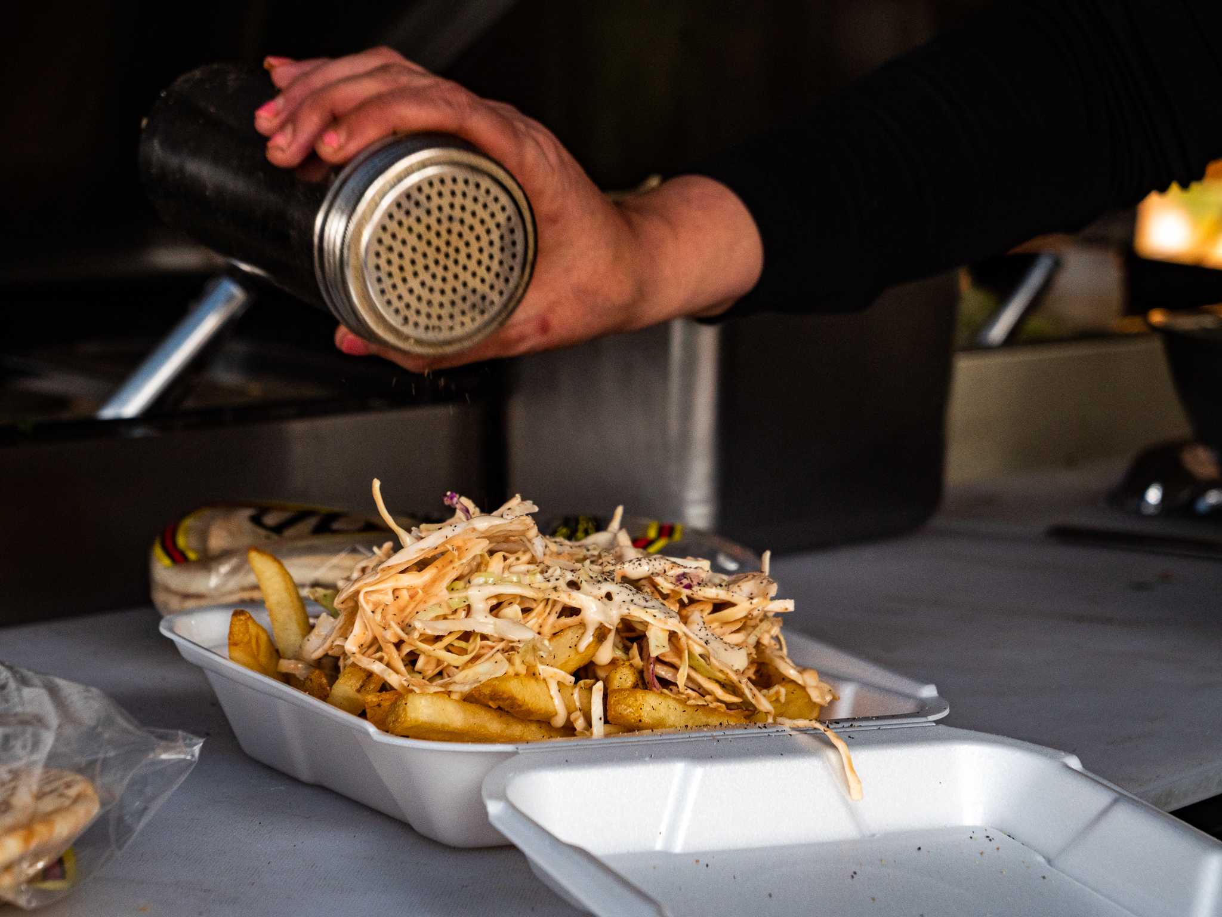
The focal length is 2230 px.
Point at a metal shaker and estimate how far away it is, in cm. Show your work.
Location: (345, 225)
Edge pixels: (143, 134), (524, 291)
Size in pixels = sqrt((524 - 143)^2 + (291 - 134)^2) = 412 px
Actual size: about 13.2 cm
Depth = focal length * actual size / size in pixels = 2230 * 13.2 / 412 = 71.4 cm
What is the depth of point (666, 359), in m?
1.041
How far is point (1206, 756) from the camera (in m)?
0.793
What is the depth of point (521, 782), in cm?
62.0
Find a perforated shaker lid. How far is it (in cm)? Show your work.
Location: (426, 245)
Edge pixels: (324, 291), (527, 203)
Size in pixels = sqrt((527 - 324)^2 + (291 - 203)^2) = 221 px
Actual size: about 7.0 cm
Depth = focal length * actual size / size in pixels = 2230 * 7.0 / 221 = 70.6 cm
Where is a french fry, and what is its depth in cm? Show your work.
Location: (462, 722)
Edge pixels: (389, 714), (570, 734)
Size in pixels = sqrt((570 - 389)^2 + (734 - 714)^2) = 182 px
Actual size: about 5.4 cm
Depth = focal length * actual size / size in pixels = 2230 * 5.4 / 182 = 66.2 cm
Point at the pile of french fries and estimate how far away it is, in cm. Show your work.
Location: (527, 639)
Edge pixels: (234, 619), (830, 688)
Size in pixels = sqrt((830 - 234)^2 + (688 - 619)^2) = 600 px
Actual size: about 19.3 cm
Depth = focal length * actual size / size in pixels = 2230 * 19.3 / 600 = 71.7 cm
